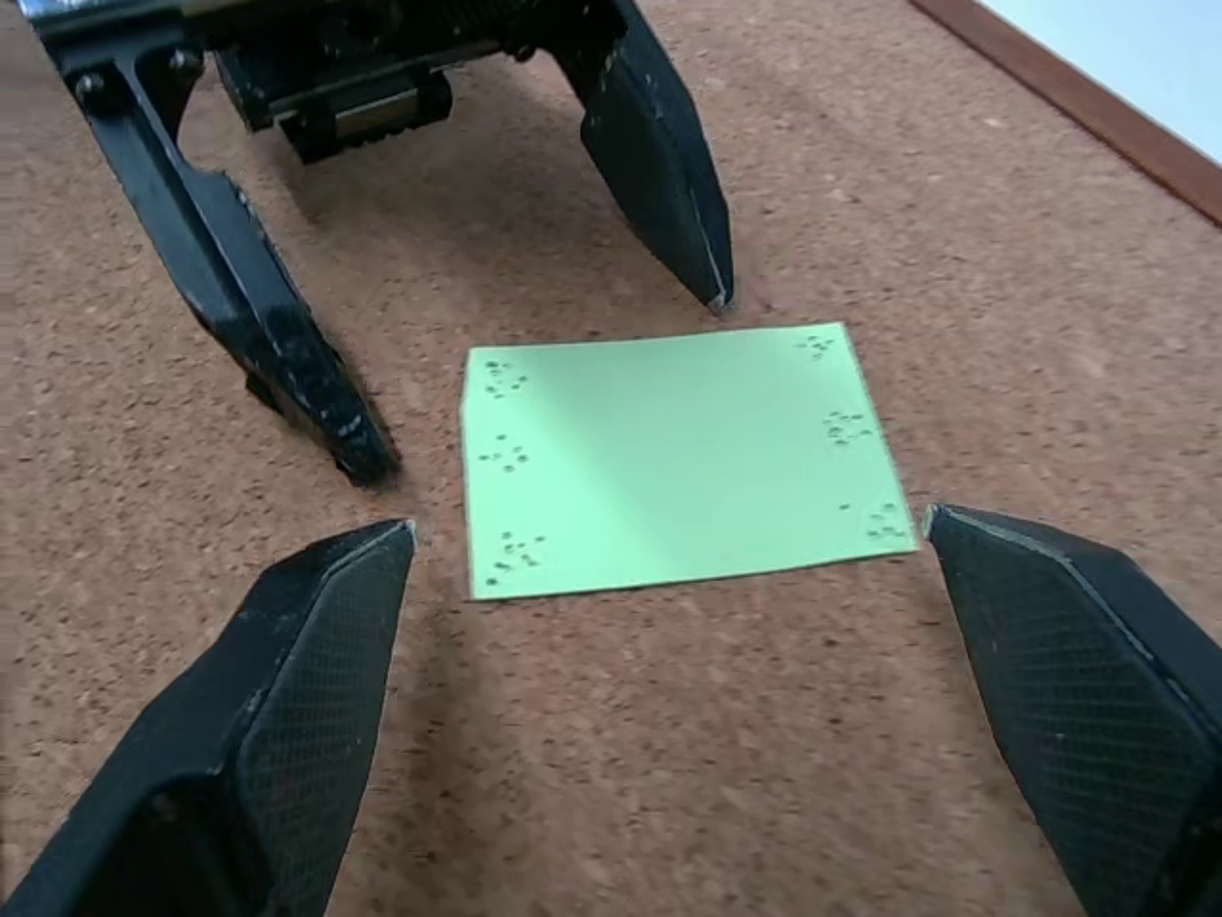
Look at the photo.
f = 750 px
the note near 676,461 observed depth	13.2 cm.
